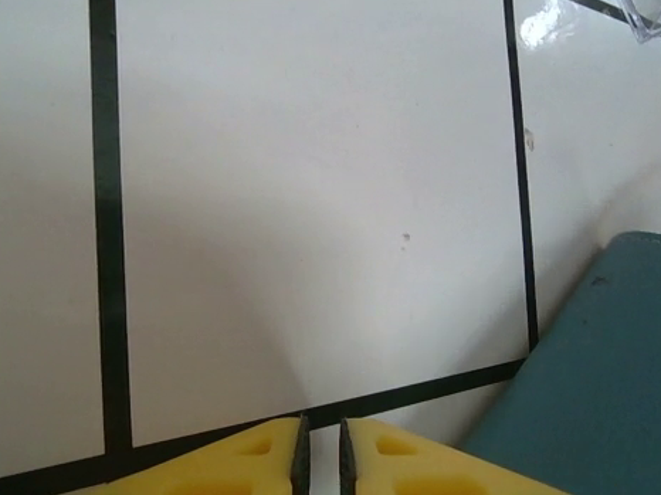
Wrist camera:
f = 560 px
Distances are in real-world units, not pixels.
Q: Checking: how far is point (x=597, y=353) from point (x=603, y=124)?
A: 7 centimetres
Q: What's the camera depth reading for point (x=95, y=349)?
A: 8 centimetres
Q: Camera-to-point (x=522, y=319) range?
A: 14 centimetres
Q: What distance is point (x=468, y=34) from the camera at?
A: 13 centimetres
